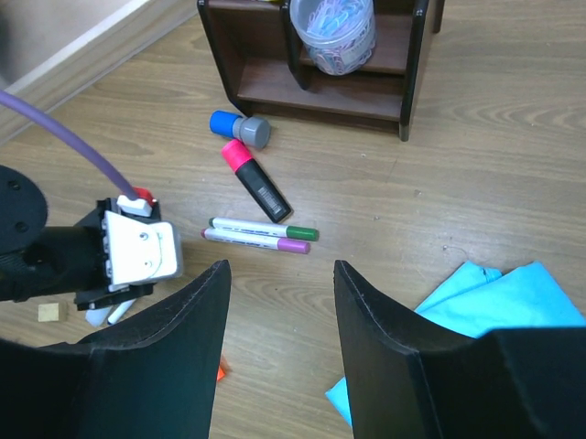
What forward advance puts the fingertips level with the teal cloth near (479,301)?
6.2 centimeters
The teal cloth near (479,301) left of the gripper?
no
